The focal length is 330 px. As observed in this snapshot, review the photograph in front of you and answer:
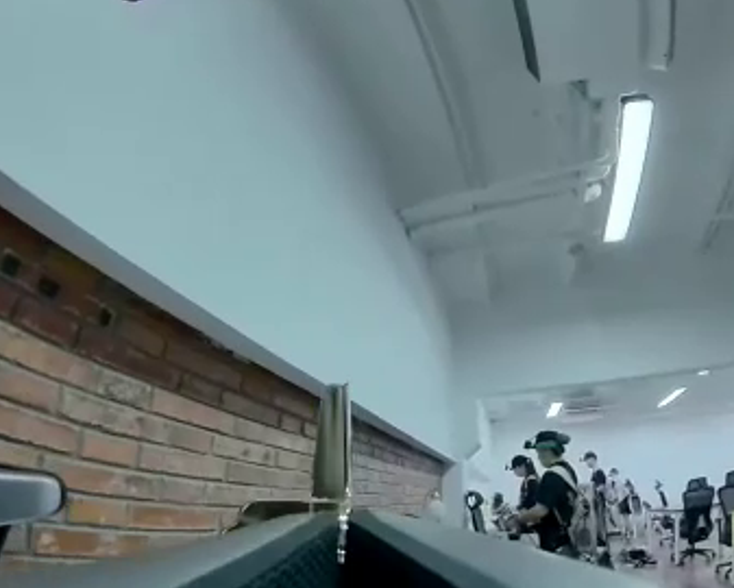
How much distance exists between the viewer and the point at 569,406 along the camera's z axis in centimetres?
406.5

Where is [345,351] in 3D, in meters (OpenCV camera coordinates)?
(-0.076, 0.201, 1.138)

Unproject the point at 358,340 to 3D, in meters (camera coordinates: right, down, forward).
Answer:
(-0.033, 0.179, 1.256)

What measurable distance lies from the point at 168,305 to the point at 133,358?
13.2 centimetres

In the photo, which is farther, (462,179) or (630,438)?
(630,438)

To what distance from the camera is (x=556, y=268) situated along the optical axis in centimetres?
317.8

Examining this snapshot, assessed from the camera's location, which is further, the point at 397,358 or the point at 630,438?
the point at 630,438

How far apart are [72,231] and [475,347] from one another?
3516mm

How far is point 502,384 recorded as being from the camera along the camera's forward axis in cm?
315.3

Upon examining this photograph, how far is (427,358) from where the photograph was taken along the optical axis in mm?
2340

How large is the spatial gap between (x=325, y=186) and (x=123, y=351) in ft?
3.135

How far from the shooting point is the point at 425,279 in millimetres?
2778

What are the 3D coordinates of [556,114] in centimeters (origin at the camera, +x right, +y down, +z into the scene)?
(125.3, -122.0, 197.7)

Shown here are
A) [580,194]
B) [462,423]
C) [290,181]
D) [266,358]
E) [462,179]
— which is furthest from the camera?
[462,423]

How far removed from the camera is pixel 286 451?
930 millimetres

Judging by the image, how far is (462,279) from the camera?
3339mm

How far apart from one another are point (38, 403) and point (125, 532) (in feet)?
0.968

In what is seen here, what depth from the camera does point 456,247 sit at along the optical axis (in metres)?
2.942

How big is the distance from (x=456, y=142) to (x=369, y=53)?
2.654 ft

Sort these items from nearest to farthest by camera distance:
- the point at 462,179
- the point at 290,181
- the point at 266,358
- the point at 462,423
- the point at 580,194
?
1. the point at 266,358
2. the point at 290,181
3. the point at 580,194
4. the point at 462,179
5. the point at 462,423

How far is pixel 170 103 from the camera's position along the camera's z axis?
617mm

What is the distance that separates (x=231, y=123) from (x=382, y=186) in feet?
4.463

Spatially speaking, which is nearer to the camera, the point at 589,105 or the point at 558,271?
the point at 589,105
